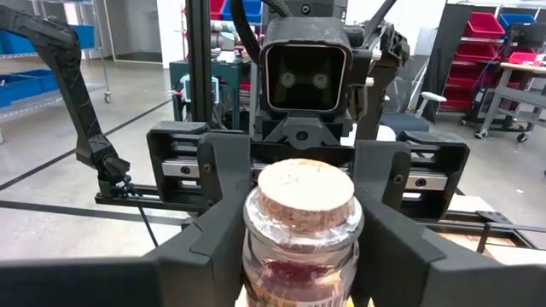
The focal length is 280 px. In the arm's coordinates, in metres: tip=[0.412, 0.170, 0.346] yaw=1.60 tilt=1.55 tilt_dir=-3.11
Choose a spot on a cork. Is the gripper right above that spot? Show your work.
Cork: at (305, 189)
Spot straight below the gripper: (300, 202)
Gap right in the image ≈ -0.001 m
Gap up in the image ≈ -0.019 m (measured in the arm's xy plane; from this camera angle, the point appears above the landing spot)
Image right, in the arm's axes = (cos(yaw), sin(yaw)) = (cos(1.60), sin(1.60)) = (-0.029, 1.000)
Image up, in the arm's axes = (-sin(yaw), cos(yaw)) = (-1.000, -0.029)
Move = gap right × image right + gap up × image up = -0.001 × (-0.029, 1.000) + (-0.019) × (-1.000, -0.029) = (0.019, 0.000) m
Goal = tip + move = (0.412, 0.170) + (0.019, 0.000) = (0.431, 0.170) m
Length of the move = √(0.019² + 0.000²) = 0.019 m
Lined up (within 0.02 m)? 0.019 < 0.02, so yes
